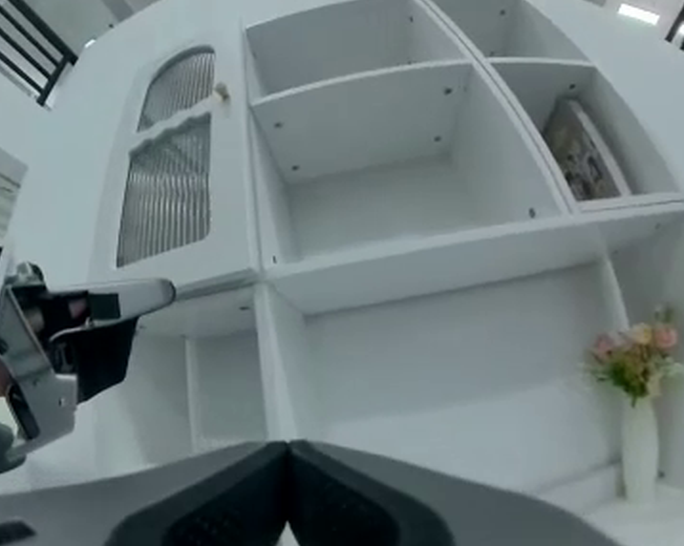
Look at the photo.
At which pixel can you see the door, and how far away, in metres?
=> column 169, row 176, 0.394 m
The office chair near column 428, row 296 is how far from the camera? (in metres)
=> office chair not found
